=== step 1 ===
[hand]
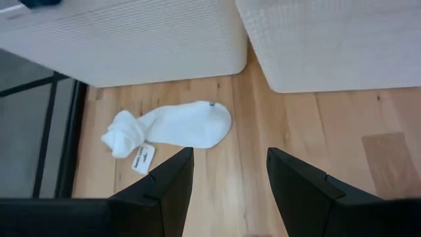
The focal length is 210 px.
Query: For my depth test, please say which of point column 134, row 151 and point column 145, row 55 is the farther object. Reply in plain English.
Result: Of the pair point column 134, row 151 and point column 145, row 55, the one farther out is point column 134, row 151.
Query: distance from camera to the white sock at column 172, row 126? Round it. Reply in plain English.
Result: The depth of the white sock at column 172, row 126 is 37 centimeters.
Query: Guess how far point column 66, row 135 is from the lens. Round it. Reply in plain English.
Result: Point column 66, row 135 appears at a camera distance of 42 centimeters.
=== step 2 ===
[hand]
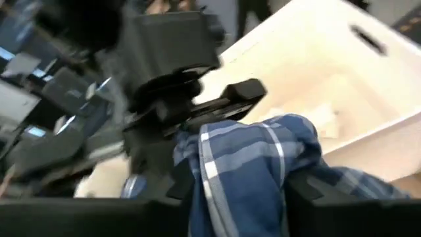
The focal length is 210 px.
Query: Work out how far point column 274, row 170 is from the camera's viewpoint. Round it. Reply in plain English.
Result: In this image, the depth of point column 274, row 170 is roughly 8 centimeters.
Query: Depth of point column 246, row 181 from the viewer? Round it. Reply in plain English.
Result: Point column 246, row 181 sits 7 centimeters from the camera.
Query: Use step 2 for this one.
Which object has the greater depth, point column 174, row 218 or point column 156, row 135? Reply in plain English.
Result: Between point column 156, row 135 and point column 174, row 218, the one that lies farther from the camera is point column 156, row 135.
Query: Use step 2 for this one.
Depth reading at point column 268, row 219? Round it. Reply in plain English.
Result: Along the camera's viewing axis, point column 268, row 219 is 7 centimeters out.
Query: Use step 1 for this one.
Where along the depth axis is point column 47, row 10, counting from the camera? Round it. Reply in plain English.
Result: Point column 47, row 10 has a depth from the camera of 23 centimeters.
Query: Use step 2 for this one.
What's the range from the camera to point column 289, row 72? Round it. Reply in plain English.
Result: In camera coordinates, point column 289, row 72 has a depth of 48 centimeters.
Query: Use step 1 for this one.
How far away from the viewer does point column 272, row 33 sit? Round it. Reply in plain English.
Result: Point column 272, row 33 has a depth from the camera of 17 centimeters.
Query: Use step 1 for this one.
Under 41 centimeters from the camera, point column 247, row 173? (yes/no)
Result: Yes
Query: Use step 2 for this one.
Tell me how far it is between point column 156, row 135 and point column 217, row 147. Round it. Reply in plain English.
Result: A string stretched from point column 156, row 135 to point column 217, row 147 would measure 8 centimeters.
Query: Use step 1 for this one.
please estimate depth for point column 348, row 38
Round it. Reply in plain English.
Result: Point column 348, row 38 lies at roughly 17 centimeters from the camera.
